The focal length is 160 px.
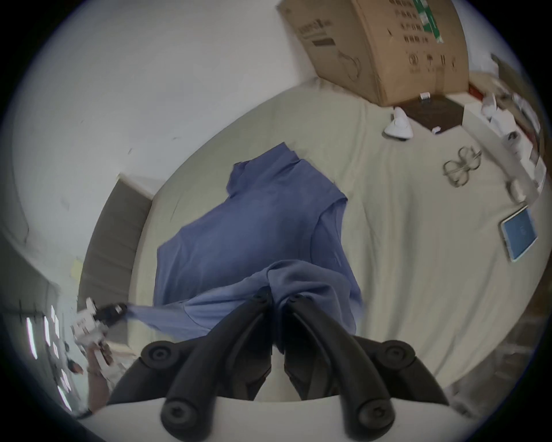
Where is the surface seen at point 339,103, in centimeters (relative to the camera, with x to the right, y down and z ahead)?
(21.0, -38.9, 42.3)

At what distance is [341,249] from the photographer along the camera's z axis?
234 millimetres

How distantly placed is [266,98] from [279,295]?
1.011m

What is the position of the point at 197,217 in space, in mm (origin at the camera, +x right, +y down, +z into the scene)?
(-257, -12, 497)

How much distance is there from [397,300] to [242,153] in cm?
58.7

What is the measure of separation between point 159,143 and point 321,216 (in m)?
1.144

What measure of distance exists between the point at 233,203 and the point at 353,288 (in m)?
0.345

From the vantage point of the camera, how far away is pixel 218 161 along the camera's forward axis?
61.9 cm

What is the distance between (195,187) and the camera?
2.063 ft

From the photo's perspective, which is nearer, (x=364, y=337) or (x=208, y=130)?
(x=364, y=337)

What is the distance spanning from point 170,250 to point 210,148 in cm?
57.1

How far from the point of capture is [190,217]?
0.530 m

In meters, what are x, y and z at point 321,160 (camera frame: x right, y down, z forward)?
(0.103, -0.137, 0.342)

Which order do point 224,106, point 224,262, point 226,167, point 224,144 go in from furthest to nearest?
point 224,106, point 224,144, point 226,167, point 224,262

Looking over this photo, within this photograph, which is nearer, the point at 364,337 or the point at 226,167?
the point at 364,337

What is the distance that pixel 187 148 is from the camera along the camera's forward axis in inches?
36.22

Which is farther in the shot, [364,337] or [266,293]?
[364,337]

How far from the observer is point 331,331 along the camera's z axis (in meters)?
0.058

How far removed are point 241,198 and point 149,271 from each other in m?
0.573

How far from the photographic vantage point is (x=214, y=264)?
0.359m

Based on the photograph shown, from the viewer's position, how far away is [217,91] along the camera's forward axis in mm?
682

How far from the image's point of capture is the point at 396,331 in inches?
5.63

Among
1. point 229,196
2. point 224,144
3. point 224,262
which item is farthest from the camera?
point 224,144
